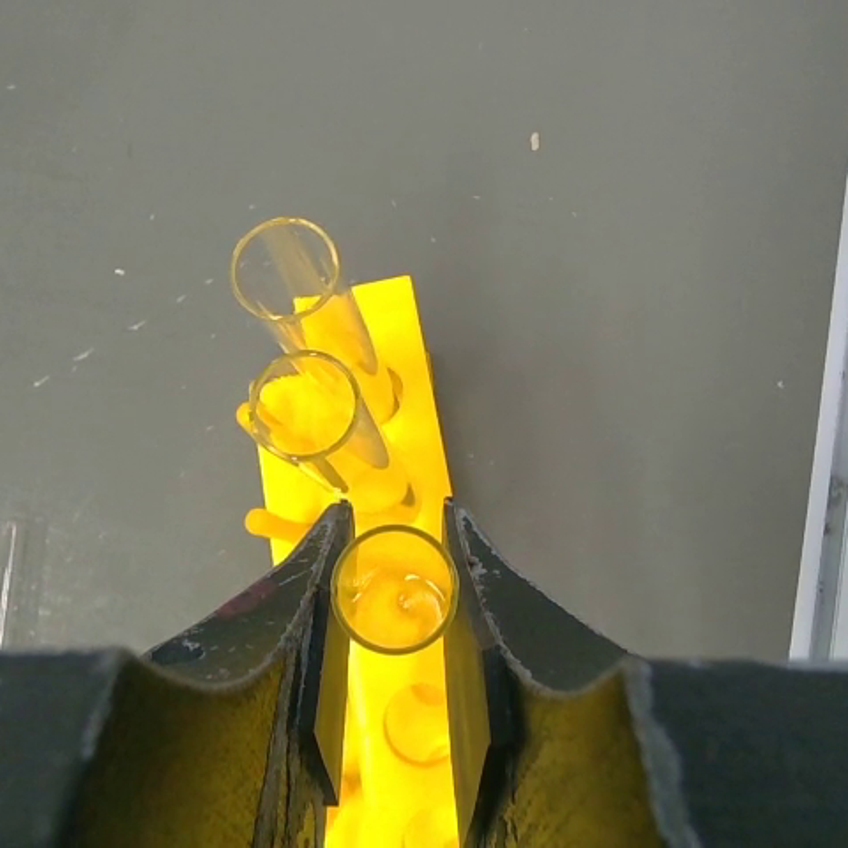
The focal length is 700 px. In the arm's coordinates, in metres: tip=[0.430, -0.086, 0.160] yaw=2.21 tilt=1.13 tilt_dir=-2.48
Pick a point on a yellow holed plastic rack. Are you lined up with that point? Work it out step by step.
Yellow holed plastic rack: pixel (396, 802)
Going straight down, the gripper lands at: (419, 564)
Gap right in the image: about -0.004 m
Gap up in the image: about -0.068 m
Image right, in the arm's axes = (cos(yaw), sin(yaw)) = (cos(2.21), sin(2.21)) = (-0.597, 0.803)
Image up, in the arm's axes = (-sin(yaw), cos(yaw)) = (-0.803, -0.597)
Move = gap right * image right + gap up * image up = -0.004 * (-0.597, 0.803) + (-0.068) * (-0.803, -0.597) = (0.057, 0.037) m
New position = tip + move = (0.430, -0.086) + (0.057, 0.037) = (0.487, -0.049) m
Length of the move = sqrt(0.057^2 + 0.037^2) = 0.068 m
Lined up (within 0.02 m)? 0.068 >= 0.02, so no
